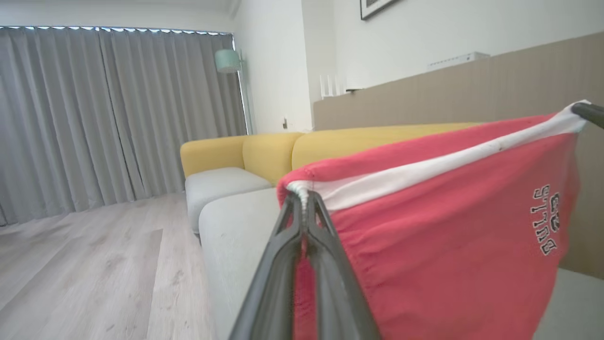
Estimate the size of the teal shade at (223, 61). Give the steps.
Actual size ≈ 28.0 cm
Edges: (215, 61), (239, 61)
Apparent size = 239 − 215 = 24 px
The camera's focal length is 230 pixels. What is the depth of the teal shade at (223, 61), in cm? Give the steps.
Depth = focal length × actual size / apparent size = 230 × 28.0 / 24 = 268.3 cm
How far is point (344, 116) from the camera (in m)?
1.435
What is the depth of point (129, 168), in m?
2.767
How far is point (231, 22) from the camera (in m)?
3.010
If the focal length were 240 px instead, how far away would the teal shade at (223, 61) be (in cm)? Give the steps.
Depth = focal length × actual size / apparent size = 240 × 28.0 / 24 = 280.0 cm
